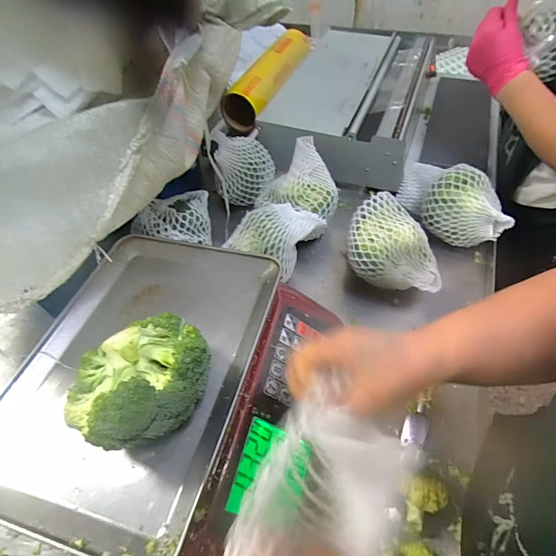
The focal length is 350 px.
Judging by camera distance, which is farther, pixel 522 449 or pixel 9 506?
pixel 9 506

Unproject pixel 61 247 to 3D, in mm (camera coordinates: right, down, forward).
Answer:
(-277, -39, 460)

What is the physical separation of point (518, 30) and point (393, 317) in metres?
0.52

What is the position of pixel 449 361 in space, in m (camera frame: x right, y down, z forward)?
(0.134, 0.065, 0.275)

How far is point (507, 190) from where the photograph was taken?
0.70 metres

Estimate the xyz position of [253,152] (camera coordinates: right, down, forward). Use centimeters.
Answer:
(-4.7, -24.0, 67.8)

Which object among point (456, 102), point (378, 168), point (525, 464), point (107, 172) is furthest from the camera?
point (456, 102)

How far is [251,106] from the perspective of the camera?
0.81m

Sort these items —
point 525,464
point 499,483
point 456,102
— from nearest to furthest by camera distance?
point 525,464 → point 499,483 → point 456,102

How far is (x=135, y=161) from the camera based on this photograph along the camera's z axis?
0.40 meters

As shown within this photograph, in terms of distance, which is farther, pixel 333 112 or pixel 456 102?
pixel 456 102

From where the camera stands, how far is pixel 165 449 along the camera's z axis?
0.33 m

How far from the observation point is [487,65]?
0.58 meters

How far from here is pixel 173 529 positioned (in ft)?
0.95

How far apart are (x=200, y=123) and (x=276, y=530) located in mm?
476

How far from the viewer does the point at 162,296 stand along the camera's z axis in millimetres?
457

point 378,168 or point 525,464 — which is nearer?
point 525,464

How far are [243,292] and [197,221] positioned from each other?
0.22 meters

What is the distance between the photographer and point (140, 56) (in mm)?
539

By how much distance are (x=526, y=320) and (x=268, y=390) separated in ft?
0.85

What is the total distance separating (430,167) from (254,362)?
49.8 centimetres

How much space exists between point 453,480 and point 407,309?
9.65 inches

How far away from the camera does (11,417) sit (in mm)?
364
